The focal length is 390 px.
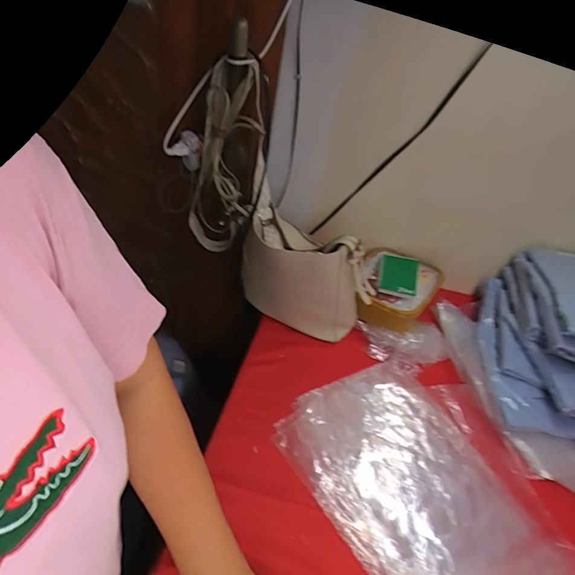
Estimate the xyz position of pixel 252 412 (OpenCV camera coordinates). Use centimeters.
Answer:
(-5.7, 20.4, 63.5)

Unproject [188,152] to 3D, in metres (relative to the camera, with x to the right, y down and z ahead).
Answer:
(-0.168, -0.230, 0.663)

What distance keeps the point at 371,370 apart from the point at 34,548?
59.2cm

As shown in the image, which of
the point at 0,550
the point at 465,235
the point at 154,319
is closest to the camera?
the point at 0,550

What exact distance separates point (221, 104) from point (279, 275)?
29.6cm

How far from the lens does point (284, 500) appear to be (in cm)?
54.6

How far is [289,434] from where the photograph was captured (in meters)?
0.614

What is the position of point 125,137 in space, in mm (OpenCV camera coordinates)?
(-317, -295, 764)

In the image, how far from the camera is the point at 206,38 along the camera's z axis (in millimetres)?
591

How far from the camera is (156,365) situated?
397 mm

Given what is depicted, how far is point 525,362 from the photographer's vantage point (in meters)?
0.705

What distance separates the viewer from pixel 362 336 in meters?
0.777

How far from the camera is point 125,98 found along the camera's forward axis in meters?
0.720

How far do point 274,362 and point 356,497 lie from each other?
261mm

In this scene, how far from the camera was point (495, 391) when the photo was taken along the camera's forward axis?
2.226ft

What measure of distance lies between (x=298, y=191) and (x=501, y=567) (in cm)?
100.8

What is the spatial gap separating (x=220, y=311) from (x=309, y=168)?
1.618 ft

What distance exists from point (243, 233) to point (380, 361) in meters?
0.363

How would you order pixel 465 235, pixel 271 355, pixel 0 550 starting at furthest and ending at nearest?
pixel 465 235 → pixel 271 355 → pixel 0 550

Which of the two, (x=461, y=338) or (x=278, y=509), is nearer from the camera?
(x=278, y=509)

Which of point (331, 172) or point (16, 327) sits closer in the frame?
point (16, 327)

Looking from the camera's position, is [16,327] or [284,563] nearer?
[16,327]

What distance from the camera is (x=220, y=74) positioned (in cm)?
60.7
